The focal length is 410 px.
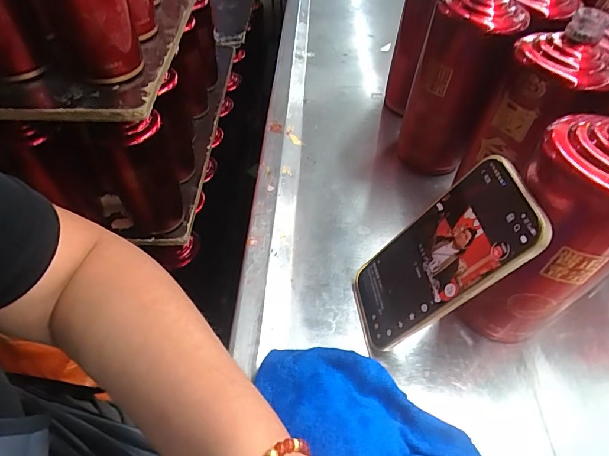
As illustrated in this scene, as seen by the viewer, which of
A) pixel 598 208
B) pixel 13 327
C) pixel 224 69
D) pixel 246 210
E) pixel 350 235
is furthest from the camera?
pixel 224 69

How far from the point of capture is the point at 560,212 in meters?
0.243

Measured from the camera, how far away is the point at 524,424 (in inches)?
11.56

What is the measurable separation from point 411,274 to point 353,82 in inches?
47.04

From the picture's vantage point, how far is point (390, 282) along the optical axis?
325mm

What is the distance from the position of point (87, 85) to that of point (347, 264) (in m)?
0.330

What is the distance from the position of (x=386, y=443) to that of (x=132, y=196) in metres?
0.442

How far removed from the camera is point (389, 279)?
0.326 m

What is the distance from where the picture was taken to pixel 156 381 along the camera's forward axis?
0.734 feet

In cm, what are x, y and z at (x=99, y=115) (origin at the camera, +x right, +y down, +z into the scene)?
(-21.0, -11.5, 42.6)

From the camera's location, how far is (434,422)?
0.931 feet

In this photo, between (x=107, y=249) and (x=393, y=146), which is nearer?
(x=107, y=249)

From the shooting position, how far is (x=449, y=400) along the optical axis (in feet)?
0.998

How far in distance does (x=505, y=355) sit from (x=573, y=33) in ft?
0.825

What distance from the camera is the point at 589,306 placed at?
36.3 centimetres

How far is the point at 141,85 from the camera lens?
453 mm

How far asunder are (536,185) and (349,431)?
19.1cm

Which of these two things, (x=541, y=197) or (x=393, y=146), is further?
(x=393, y=146)

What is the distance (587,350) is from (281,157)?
0.349m

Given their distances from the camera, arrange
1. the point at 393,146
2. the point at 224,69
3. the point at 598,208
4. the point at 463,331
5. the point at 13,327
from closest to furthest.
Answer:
the point at 598,208, the point at 13,327, the point at 463,331, the point at 393,146, the point at 224,69

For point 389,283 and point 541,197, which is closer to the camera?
point 541,197

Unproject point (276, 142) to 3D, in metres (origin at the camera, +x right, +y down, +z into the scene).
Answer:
(-0.033, -0.102, 0.490)

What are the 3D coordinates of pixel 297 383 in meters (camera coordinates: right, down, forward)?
(-0.005, 0.107, 0.281)
